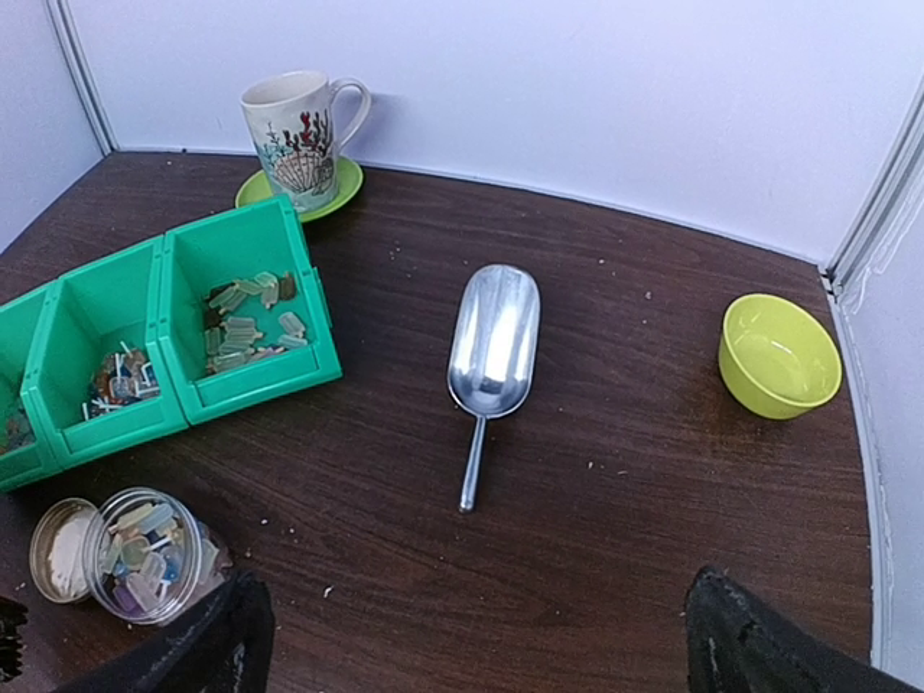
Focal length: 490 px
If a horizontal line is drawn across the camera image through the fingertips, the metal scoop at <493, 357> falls above it.
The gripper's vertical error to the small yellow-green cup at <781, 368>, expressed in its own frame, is 0.081 m down.
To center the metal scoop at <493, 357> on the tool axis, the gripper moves 0.014 m right and 0.056 m down.
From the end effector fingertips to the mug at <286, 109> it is 0.449 m.
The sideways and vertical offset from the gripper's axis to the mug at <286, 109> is 0.175 m left and 0.127 m up.
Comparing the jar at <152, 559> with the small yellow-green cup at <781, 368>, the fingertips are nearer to the jar.
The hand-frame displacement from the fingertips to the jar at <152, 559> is 0.192 m left, 0.125 m down and 0.097 m forward.
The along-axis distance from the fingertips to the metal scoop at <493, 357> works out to 0.239 m.
